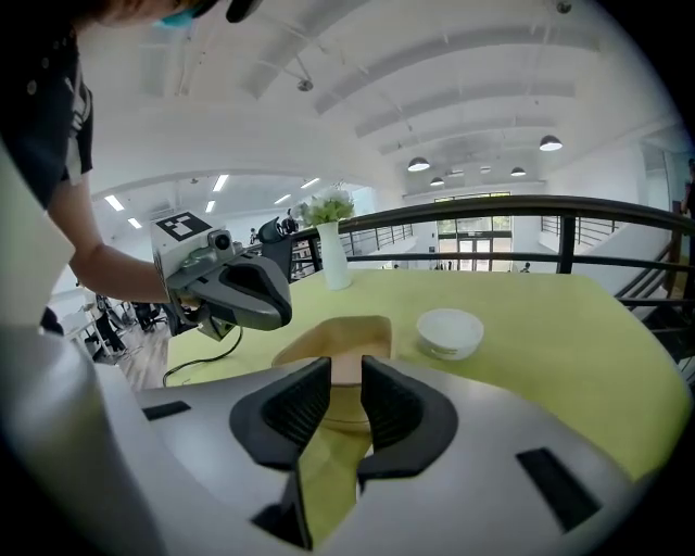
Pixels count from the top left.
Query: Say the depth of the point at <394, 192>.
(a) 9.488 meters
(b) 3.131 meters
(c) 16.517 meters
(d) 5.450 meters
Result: (d) 5.450 meters
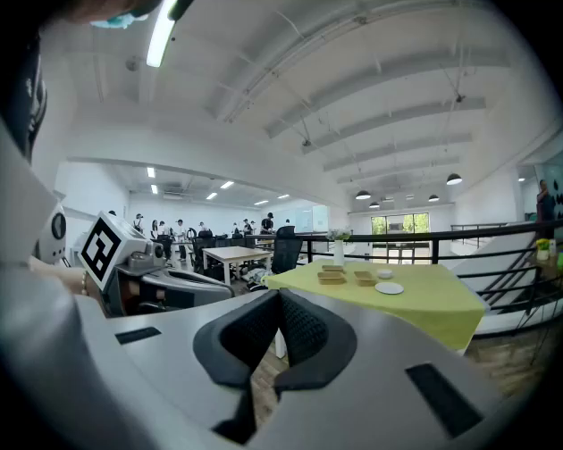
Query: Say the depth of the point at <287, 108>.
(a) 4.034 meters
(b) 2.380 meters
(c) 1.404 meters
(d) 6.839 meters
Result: (b) 2.380 meters
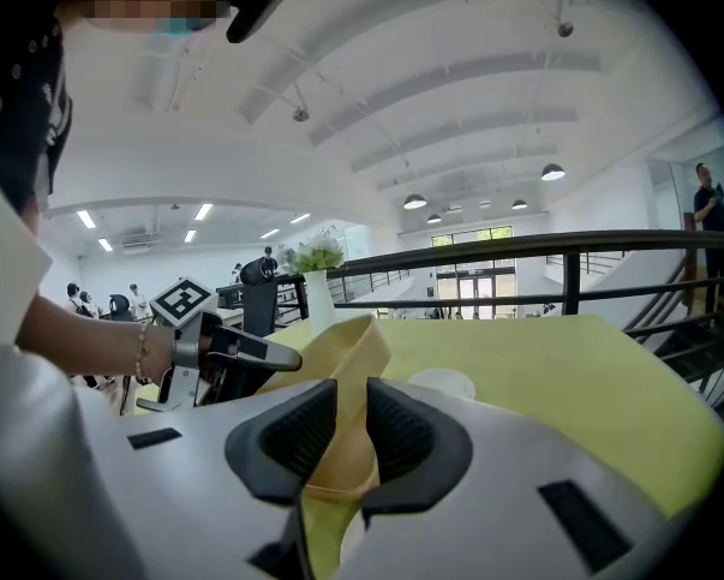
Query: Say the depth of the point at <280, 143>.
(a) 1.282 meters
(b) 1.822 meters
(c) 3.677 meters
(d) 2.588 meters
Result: (d) 2.588 meters
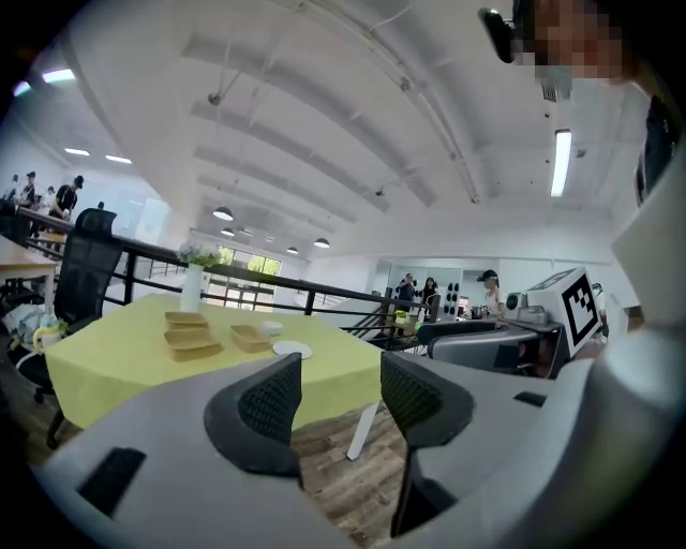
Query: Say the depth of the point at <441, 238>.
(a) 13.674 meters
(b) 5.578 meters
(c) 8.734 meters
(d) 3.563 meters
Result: (d) 3.563 meters
